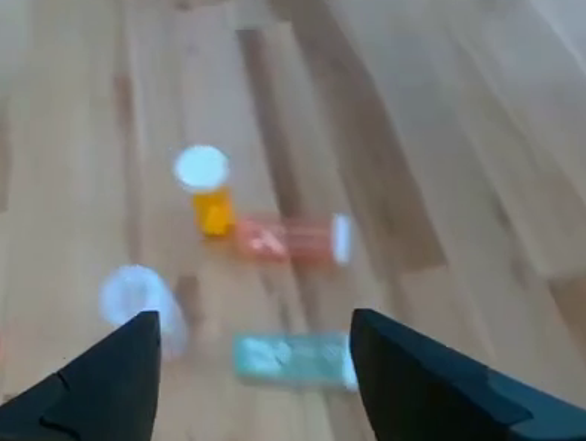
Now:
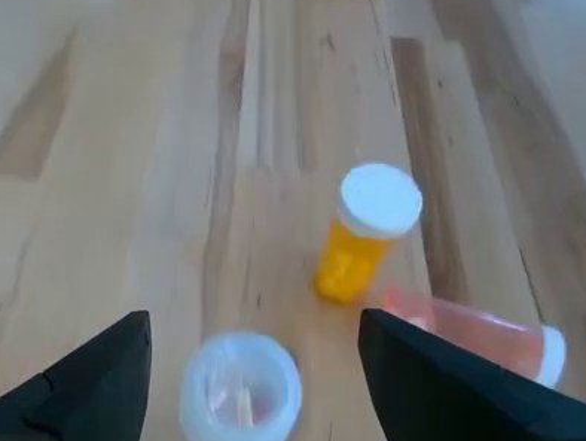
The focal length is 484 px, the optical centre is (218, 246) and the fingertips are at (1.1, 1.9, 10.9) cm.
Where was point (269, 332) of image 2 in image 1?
[177, 269]
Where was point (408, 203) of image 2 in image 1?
[220, 167]
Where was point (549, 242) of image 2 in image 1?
[359, 158]
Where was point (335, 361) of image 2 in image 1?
[220, 275]
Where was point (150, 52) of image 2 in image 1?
[62, 96]
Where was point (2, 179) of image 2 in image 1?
out of view
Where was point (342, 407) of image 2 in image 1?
[228, 302]
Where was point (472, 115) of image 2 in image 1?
[300, 77]
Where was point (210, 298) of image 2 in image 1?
[135, 257]
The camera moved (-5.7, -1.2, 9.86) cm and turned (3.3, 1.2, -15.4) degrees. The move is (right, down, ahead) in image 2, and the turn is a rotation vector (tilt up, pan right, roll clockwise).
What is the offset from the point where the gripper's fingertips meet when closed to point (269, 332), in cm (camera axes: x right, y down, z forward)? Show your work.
Same point in image 1: (177, 269)
Lens distortion: small
With the camera's turn undone = (177, 269) rotated by (-3.3, -1.2, 15.4) degrees = (158, 284)
Parallax in x = 158 − 269 = -111 px
Pixels from centre = 158 − 218 = -60 px
Depth = (focal length × move right − pixels from centre × move ahead) / parallax = (484 × (-5.7) − (-60) × 9.86) / (-111) = (-2758.8 − (-591.6)) / (-111) = -2167.2 / (-111) = 19.5 cm
Right of the camera = (x − centre x) × depth / focal length = (269 − 218) × 19.5 / 484 = 2.1 cm
Down from the camera = (y − centre y) × depth / focal length = (332 − 246) × 19.5 / 484 = 3.5 cm
From the fingertips = (right, down, depth) − fingertips = (2.1, 3.5, 19.5) − (1.1, 1.9, 10.9) = (1.0, 1.6, 8.6) cm
Between the fingers? no
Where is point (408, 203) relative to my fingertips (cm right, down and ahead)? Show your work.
Same point in image 1: (220, 167)
Lens distortion: small
With the camera's turn undone = (220, 167) rotated by (-3.3, -1.2, 15.4) degrees = (227, 197)
Parallax in x = 227 − 408 = -181 px
Pixels from centre = 227 − 218 = 9 px
Depth = (focal length × move right − pixels from centre × move ahead) / parallax = (484 × (-5.7) − 9 × 9.86) / (-181) = (-2758.8 − 88.74) / (-181) = -2847.54 / (-181) = 15.7 cm
Right of the camera = (x − centre x) × depth / focal length = (408 − 218) × 15.7 / 484 = 6.2 cm
Down from the camera = (y − centre y) × depth / focal length = (203 − 246) × 15.7 / 484 = -1.4 cm
From the fingertips = (right, down, depth) − fingertips = (6.2, -1.4, 15.7) − (1.1, 1.9, 10.9) = (5.1, -3.3, 4.8) cm
Between the fingers? no
